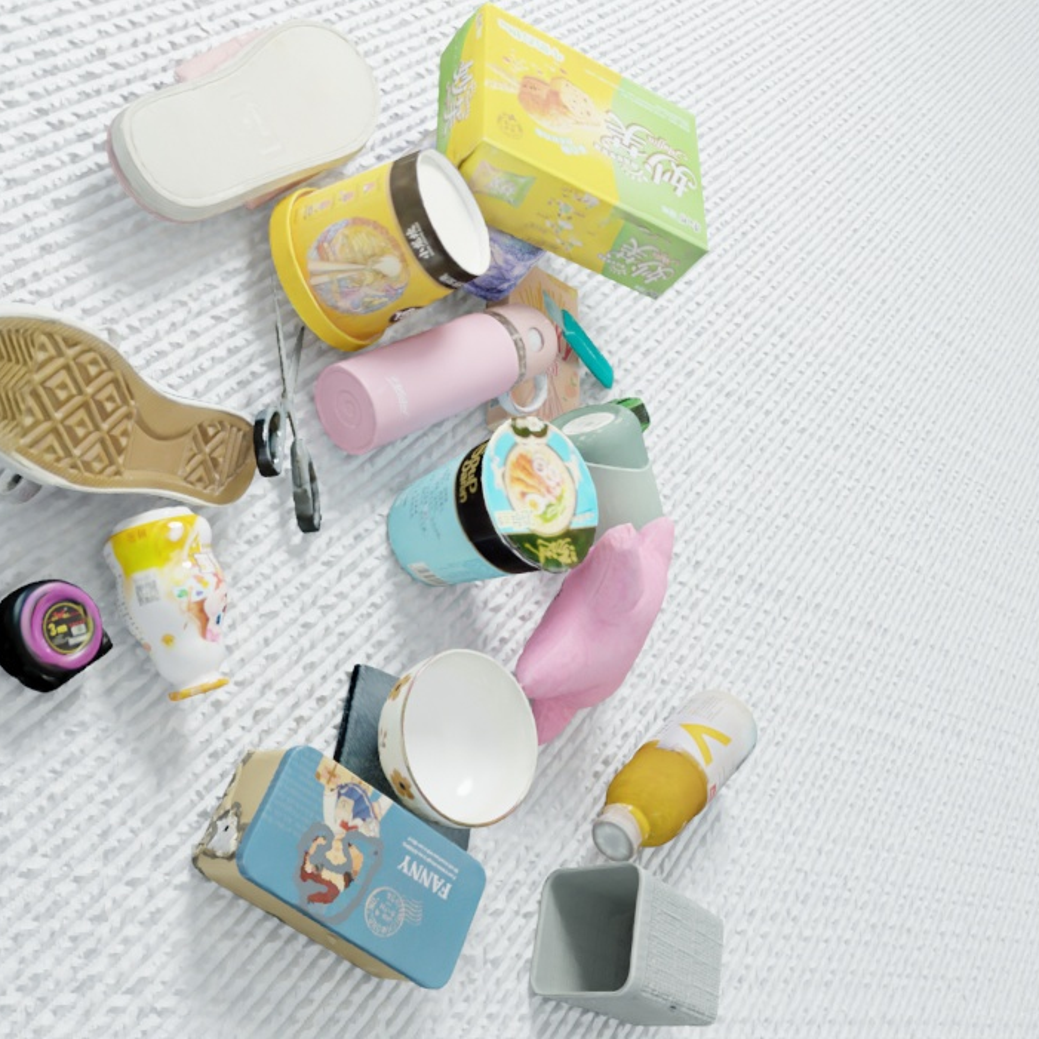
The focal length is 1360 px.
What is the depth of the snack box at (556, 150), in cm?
104.1
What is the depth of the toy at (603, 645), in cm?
98.0
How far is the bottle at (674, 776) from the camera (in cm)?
106.0
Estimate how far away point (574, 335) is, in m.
1.107
